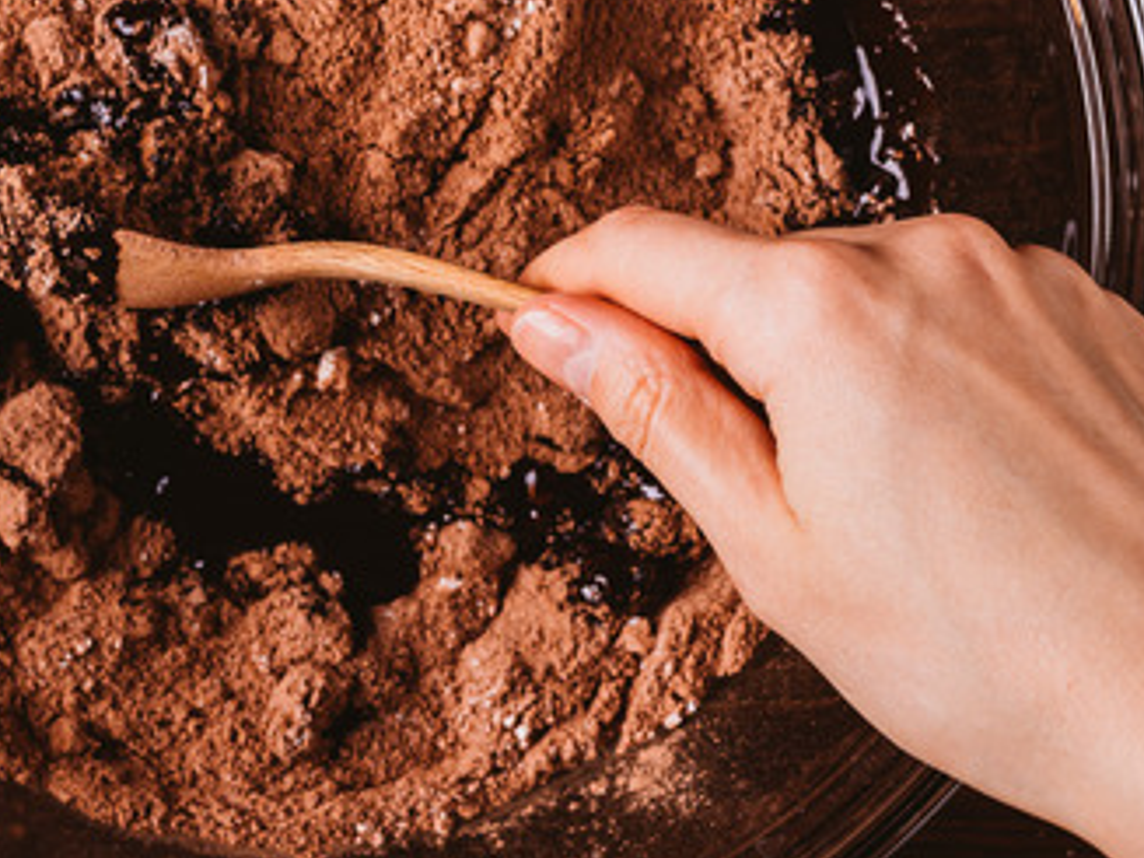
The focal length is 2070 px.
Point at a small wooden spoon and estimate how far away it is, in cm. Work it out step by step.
Pixel: (285, 264)
Edge pixels: (117, 267), (537, 288)
Span in the image = sqrt((537 - 117)^2 + (288 - 267)^2) = 421 px
Physical span: about 8.2 cm
Distance from the camera = focal length * physical span / span in the image = 2070 * 8.2 / 421 = 40.3 cm
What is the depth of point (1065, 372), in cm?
36.8
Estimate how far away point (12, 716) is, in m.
0.431
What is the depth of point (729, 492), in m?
0.365
